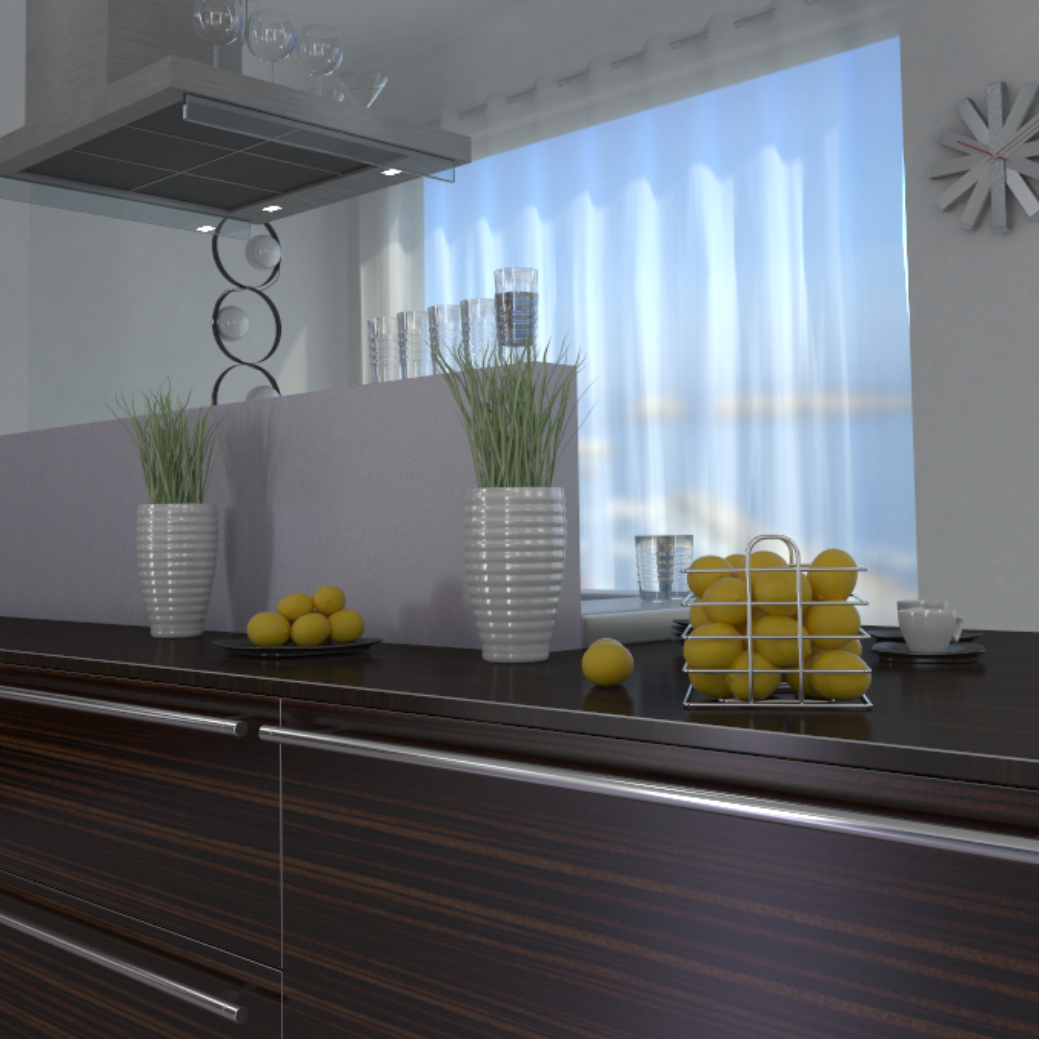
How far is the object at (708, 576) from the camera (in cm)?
151.2
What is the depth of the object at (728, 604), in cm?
143.7
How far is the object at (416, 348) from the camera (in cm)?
236.6
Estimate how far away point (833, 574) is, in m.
1.42
